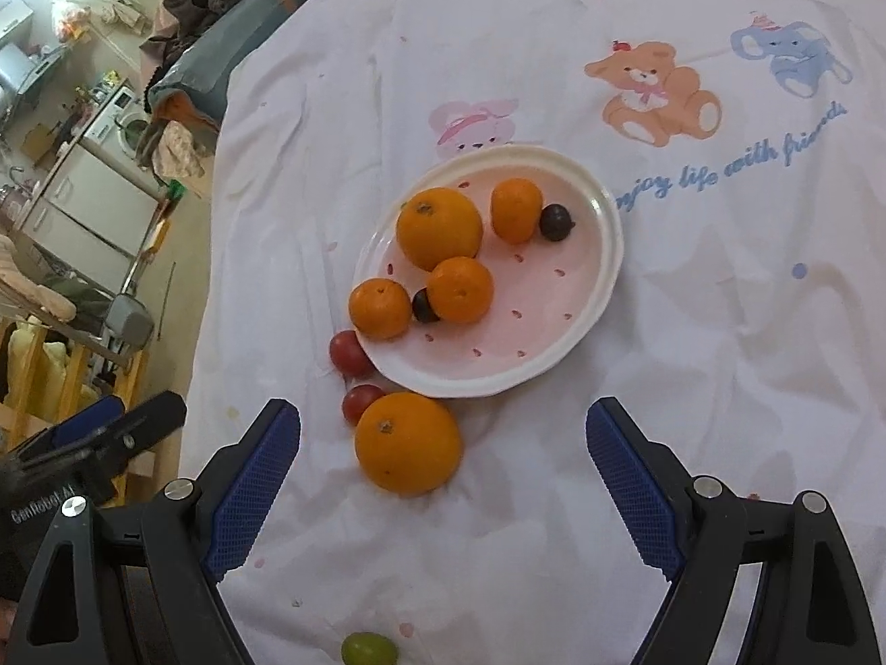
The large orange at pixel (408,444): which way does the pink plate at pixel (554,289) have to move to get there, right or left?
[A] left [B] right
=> A
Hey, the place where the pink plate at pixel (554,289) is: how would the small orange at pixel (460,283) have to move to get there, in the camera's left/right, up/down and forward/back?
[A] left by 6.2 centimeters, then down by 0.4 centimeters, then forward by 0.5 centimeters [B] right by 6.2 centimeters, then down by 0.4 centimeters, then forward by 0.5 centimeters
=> B
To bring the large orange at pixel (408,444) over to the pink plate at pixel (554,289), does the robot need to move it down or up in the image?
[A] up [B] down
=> A
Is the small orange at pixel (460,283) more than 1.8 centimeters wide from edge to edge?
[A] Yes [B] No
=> A
